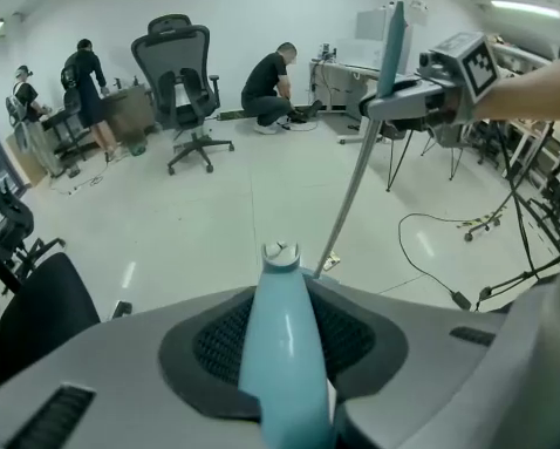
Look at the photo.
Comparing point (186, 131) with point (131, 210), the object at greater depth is point (186, 131).
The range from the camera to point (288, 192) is 1.21 m.
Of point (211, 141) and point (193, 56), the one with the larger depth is point (211, 141).
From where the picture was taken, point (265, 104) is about 1.56 m away.
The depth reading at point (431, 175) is 1.35 m.
